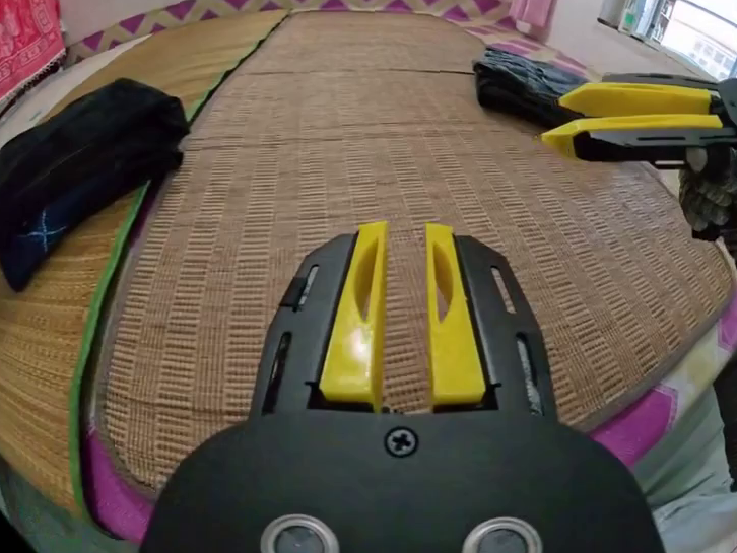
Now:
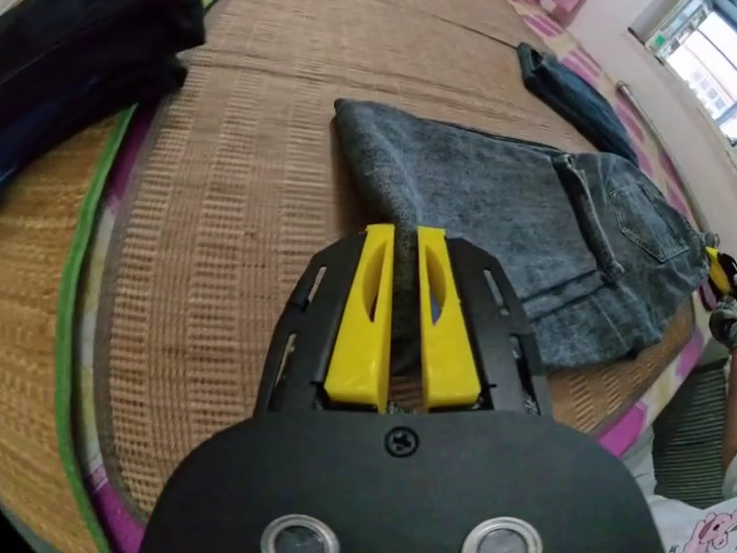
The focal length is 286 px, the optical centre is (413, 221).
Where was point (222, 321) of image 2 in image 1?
[192, 308]
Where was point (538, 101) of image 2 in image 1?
[491, 112]
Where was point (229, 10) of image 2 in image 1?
[215, 108]
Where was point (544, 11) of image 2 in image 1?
[521, 34]
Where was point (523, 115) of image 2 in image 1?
[471, 127]
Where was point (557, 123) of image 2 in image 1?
[511, 124]
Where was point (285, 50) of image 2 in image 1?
[255, 128]
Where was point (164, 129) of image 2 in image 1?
[168, 193]
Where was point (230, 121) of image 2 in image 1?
[212, 183]
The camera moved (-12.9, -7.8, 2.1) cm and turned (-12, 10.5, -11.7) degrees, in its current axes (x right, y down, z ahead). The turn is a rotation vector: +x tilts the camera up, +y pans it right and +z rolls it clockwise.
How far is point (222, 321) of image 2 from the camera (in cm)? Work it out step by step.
Same point in image 1: (192, 308)
Lens distortion: too large to triangulate
Depth ~ 16.8 cm
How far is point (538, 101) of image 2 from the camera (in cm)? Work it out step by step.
Same point in image 1: (491, 112)
Lens distortion: too large to triangulate
Depth ~ 52.5 cm
